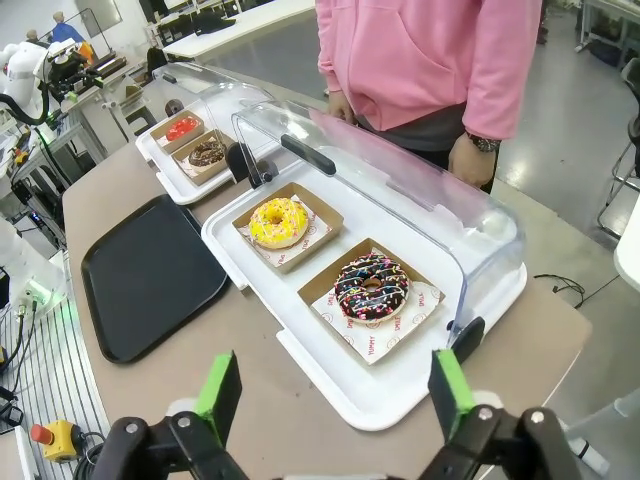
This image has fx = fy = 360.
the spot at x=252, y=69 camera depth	331.8 centimeters.
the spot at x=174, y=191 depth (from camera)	69.6 centimeters.
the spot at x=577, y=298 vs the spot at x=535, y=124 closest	The spot at x=577, y=298.
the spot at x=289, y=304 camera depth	49.0 centimeters.
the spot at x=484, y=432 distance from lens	7.9 centimeters.
